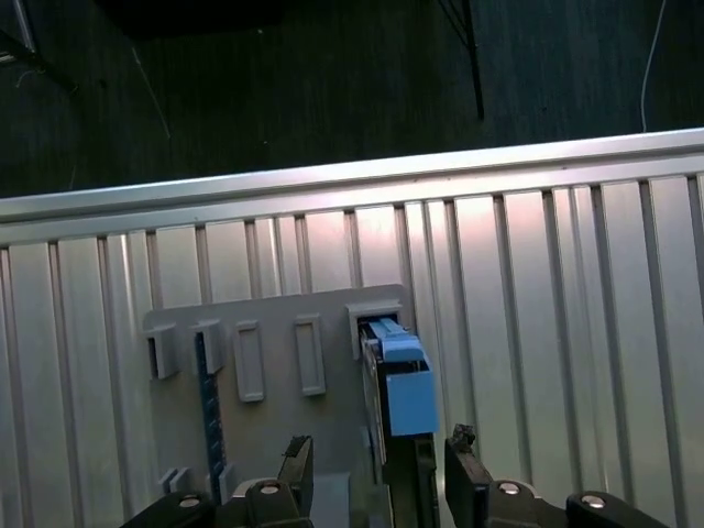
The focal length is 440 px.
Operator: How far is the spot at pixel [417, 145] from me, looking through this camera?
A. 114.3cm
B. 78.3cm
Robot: A. 114.3cm
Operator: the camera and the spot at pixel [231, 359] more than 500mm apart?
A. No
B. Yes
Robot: A. No
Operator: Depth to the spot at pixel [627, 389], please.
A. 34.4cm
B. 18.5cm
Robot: A. 34.4cm
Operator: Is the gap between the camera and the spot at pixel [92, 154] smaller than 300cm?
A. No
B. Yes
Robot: B. Yes
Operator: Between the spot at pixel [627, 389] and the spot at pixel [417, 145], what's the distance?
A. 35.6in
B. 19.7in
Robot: A. 35.6in
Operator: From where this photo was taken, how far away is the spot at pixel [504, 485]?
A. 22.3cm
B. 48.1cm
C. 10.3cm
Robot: C. 10.3cm
